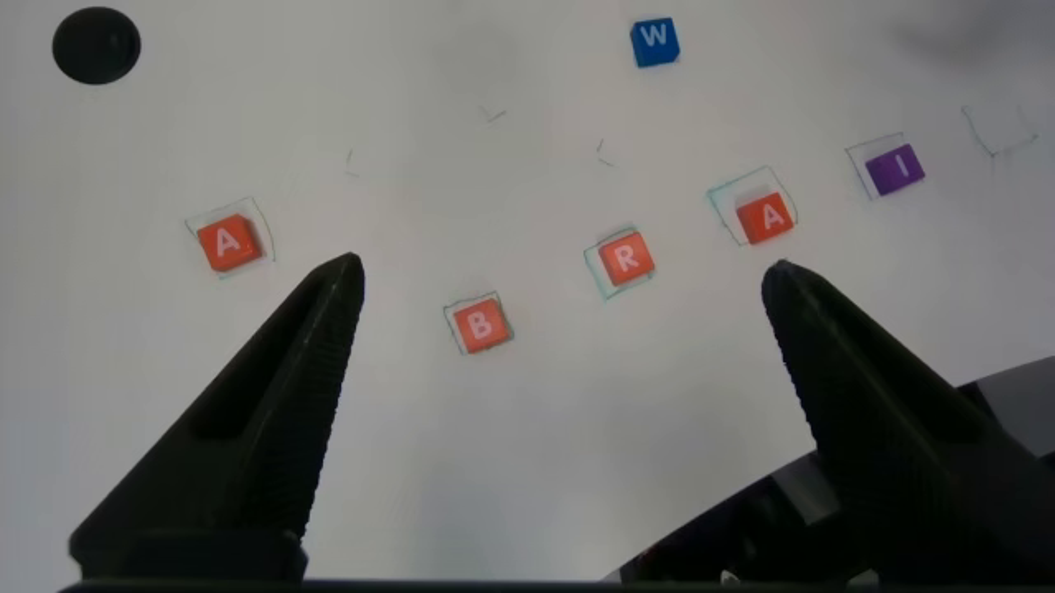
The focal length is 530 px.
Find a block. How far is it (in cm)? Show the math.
Position in the image: (653, 35)
Edges: (634, 46), (676, 37)
Apparent size = √((676 - 634)² + (46 - 37)²) = 43 px
Physical size ≈ 3.3 cm
Distance = focal length × physical size / apparent size = 530 × 3.3 / 43 = 40.7 cm
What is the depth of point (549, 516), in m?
0.37
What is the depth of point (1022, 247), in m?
0.42
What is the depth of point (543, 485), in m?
0.37
